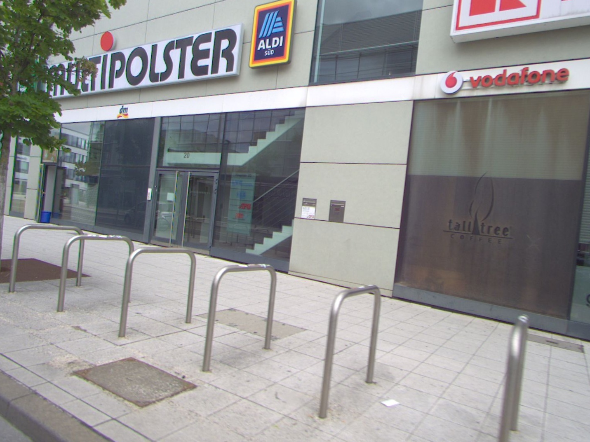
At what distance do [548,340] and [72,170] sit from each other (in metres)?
21.3

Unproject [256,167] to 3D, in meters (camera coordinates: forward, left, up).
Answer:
(11.36, 1.04, 1.41)

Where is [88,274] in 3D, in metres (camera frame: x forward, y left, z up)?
(7.37, 3.59, -0.91)

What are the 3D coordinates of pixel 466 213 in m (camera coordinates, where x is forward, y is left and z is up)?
(7.23, -3.15, 0.14)

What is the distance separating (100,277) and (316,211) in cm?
440

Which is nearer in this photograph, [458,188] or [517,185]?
[517,185]

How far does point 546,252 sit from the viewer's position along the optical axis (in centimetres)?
648

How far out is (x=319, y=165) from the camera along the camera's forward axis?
908 centimetres

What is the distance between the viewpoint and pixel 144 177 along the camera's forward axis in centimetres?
1295

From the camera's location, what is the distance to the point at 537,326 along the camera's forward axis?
6.42 m

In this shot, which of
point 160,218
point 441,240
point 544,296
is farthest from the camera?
point 160,218

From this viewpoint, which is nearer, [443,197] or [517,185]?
[517,185]

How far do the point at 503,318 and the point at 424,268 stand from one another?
160cm

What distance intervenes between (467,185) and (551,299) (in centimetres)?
231

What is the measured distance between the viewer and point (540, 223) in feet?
21.5

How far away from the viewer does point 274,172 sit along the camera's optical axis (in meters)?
12.0

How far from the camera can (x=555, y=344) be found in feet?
18.7

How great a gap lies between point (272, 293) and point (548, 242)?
475 centimetres

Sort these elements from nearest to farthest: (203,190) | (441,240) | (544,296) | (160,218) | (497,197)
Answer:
(544,296) → (497,197) → (441,240) → (160,218) → (203,190)

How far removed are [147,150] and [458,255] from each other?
31.7 ft

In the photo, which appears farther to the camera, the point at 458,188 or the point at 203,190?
the point at 203,190

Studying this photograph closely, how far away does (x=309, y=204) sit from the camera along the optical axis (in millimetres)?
9206

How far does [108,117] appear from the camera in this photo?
14103 mm
